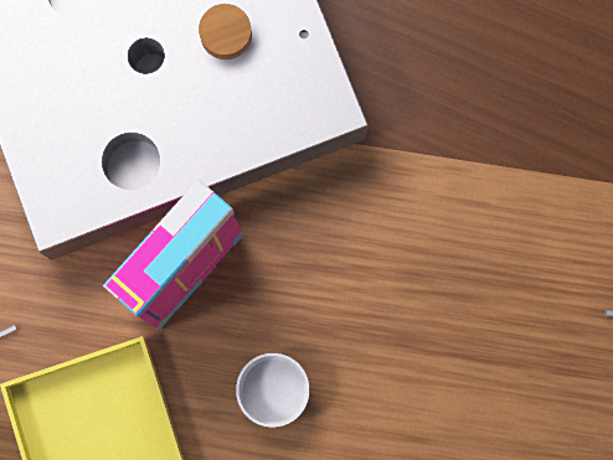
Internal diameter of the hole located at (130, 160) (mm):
27
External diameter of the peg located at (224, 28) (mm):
24
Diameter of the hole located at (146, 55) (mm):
17
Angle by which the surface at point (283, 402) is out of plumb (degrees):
90
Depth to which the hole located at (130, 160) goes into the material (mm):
21
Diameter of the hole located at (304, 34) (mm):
4
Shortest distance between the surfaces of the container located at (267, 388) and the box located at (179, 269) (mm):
42
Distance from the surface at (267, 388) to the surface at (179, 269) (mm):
104
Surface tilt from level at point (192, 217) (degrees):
0
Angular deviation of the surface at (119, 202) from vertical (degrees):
90
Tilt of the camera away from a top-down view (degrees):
7
